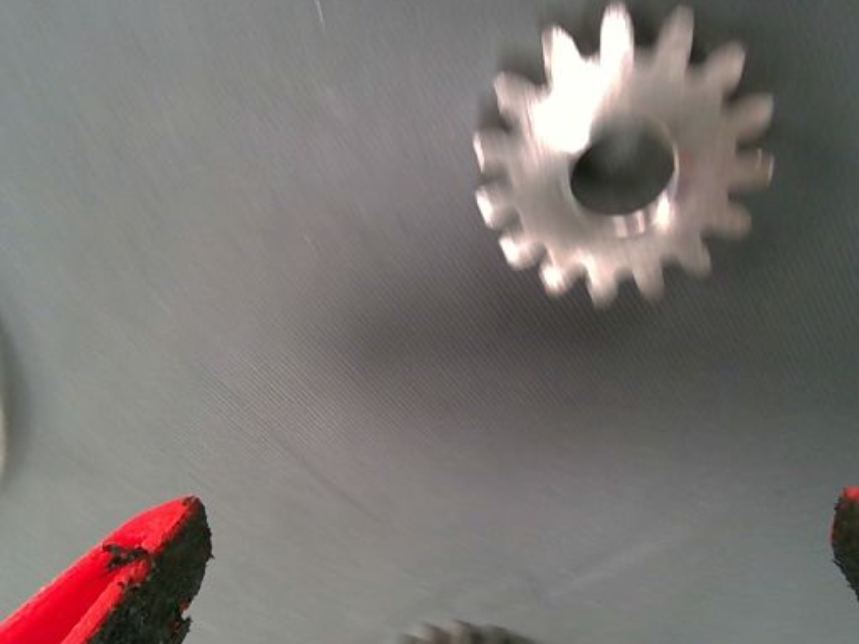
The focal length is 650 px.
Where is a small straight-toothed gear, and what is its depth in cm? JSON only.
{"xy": [627, 86], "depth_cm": 8.7}
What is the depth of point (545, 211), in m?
0.103
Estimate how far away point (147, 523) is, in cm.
8.5
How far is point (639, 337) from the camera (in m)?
0.133
